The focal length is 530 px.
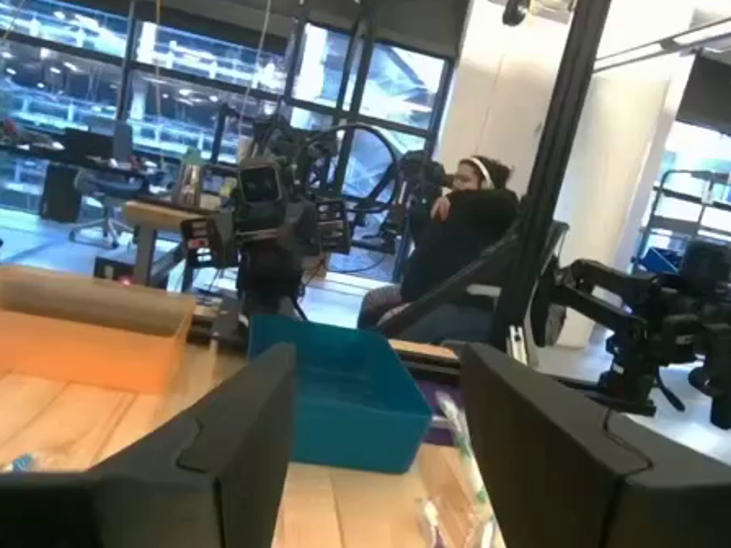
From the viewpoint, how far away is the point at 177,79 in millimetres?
4269

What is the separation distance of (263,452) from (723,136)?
577.3cm

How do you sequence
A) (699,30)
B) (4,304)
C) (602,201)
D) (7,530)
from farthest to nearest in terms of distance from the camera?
(602,201) → (699,30) → (4,304) → (7,530)

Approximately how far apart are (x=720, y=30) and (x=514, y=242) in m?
3.349

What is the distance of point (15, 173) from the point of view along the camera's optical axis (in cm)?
400.4

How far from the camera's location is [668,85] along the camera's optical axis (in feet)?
14.626

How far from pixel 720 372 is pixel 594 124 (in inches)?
168.93

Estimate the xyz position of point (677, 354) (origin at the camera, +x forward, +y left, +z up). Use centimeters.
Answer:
(82.8, -47.7, -12.4)

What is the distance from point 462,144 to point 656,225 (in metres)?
1.881

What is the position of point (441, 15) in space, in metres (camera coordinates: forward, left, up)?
(4.702, -0.666, 2.292)

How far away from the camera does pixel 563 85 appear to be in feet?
2.457

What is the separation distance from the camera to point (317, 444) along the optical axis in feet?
1.611

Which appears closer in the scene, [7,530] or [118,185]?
[7,530]

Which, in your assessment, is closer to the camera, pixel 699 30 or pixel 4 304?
pixel 4 304

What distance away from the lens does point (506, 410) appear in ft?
0.282

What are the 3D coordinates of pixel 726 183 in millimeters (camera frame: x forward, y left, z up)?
(4790, -3185, 800)

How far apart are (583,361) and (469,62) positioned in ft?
8.971

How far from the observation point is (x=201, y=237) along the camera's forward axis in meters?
0.567

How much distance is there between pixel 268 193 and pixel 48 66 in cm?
449.5

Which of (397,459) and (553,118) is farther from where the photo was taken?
(553,118)

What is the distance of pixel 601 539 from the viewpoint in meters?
0.063

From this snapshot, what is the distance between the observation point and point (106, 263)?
2.529 m

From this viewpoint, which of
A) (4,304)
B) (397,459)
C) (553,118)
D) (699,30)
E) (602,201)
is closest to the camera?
(397,459)
